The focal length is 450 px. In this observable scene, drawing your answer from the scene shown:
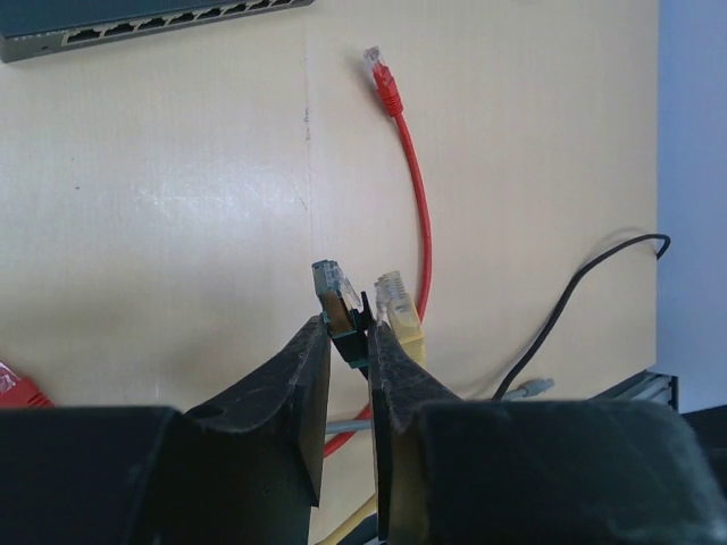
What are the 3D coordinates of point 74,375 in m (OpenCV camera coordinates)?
(-0.123, 0.041, 0.186)

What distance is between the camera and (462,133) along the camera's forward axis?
13.85 inches

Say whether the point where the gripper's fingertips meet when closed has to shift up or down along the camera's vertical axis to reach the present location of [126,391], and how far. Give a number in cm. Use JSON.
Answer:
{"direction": "down", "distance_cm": 3.5}

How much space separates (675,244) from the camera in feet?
2.045

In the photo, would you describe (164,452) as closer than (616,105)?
Yes

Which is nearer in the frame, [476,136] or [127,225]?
[127,225]

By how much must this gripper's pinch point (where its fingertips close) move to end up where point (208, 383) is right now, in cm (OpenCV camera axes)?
(-7.4, 3.6, 7.4)

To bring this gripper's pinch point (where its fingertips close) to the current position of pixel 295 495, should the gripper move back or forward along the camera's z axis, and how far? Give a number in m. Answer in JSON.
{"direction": "back", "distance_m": 0.073}

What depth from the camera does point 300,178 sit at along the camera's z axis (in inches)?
10.08

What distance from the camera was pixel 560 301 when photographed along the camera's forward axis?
1.503 feet

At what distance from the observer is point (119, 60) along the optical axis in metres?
0.195

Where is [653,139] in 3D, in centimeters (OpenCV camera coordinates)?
(41.3, -20.1, 63.2)

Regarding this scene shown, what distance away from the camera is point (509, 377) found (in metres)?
0.398

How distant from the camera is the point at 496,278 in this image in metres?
0.385

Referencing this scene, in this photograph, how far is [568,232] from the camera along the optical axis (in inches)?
18.50

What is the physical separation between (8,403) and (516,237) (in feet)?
1.217

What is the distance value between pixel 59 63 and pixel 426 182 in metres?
0.224

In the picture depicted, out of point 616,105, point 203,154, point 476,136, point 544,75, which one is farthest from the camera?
point 616,105

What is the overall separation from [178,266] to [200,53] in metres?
0.106

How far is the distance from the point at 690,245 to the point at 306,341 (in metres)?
0.680

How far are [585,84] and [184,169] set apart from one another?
0.461 metres

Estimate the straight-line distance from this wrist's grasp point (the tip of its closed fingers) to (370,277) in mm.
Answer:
144

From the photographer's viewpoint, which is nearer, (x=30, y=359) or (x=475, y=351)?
(x=30, y=359)

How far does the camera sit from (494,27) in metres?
0.376

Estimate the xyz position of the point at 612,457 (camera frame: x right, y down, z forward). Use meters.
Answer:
(0.017, 0.013, 0.031)

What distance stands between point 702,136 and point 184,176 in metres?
0.671

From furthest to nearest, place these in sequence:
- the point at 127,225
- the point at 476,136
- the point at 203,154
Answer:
1. the point at 476,136
2. the point at 203,154
3. the point at 127,225
